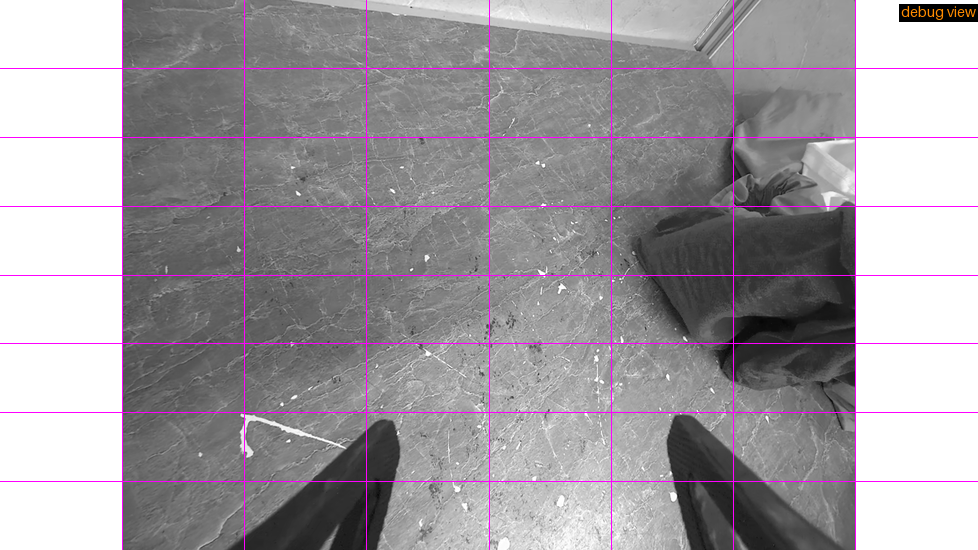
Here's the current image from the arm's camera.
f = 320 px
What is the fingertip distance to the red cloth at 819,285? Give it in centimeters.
26.0 centimetres
